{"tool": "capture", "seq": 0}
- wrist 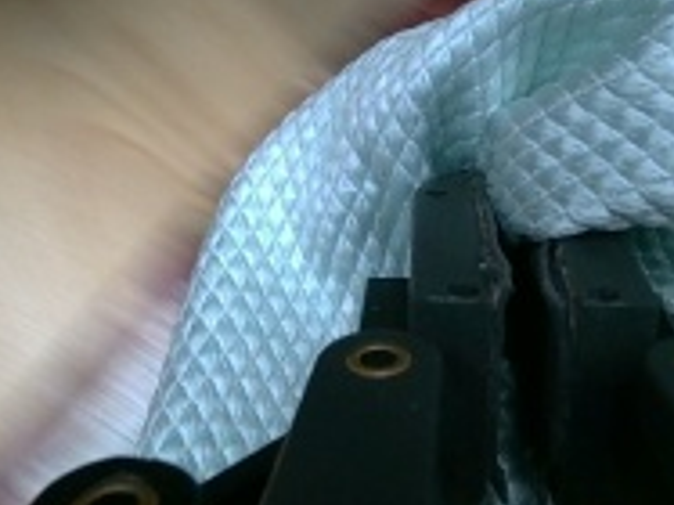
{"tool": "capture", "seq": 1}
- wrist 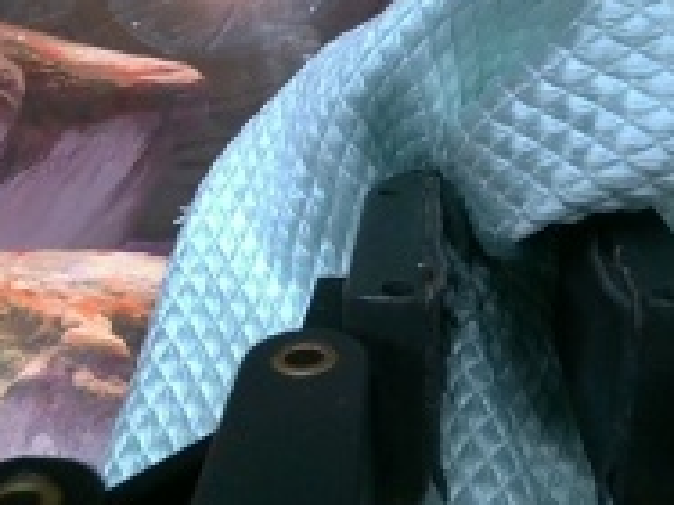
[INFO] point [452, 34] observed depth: 9 centimetres
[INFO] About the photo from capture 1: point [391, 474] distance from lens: 8 centimetres
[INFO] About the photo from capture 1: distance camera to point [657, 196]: 8 centimetres
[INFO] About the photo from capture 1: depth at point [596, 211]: 8 centimetres
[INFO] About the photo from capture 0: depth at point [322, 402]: 7 centimetres
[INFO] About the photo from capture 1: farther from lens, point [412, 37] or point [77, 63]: point [77, 63]
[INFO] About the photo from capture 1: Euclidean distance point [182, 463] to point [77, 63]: 9 centimetres
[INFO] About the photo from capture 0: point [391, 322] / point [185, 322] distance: 3 centimetres
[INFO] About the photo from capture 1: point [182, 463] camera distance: 7 centimetres
